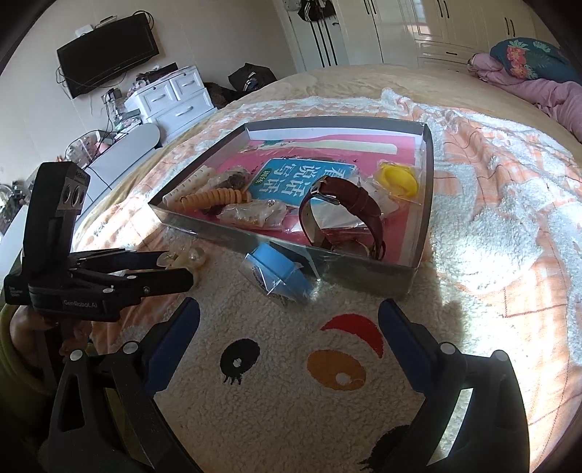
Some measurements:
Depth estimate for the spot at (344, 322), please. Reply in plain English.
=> The spot at (344, 322) sits about 13.3 cm away.
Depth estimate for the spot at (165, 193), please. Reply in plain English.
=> The spot at (165, 193) sits about 27.1 cm away.
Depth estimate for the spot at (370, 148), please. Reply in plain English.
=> The spot at (370, 148) sits about 26.3 cm away.
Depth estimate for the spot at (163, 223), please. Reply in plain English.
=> The spot at (163, 223) sits about 26.9 cm away.
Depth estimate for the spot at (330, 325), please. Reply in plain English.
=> The spot at (330, 325) sits about 13.5 cm away.
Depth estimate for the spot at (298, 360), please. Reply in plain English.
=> The spot at (298, 360) sits about 12.3 cm away.
